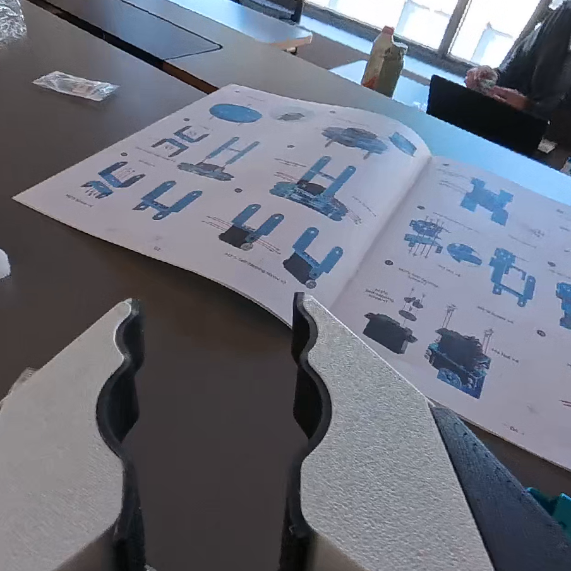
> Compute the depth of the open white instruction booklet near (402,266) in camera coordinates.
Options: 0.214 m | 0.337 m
0.337 m
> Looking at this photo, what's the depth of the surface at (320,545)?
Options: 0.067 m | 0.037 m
0.067 m
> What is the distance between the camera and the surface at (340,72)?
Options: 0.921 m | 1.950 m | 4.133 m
1.950 m
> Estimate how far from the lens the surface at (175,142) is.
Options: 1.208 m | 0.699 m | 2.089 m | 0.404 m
0.404 m
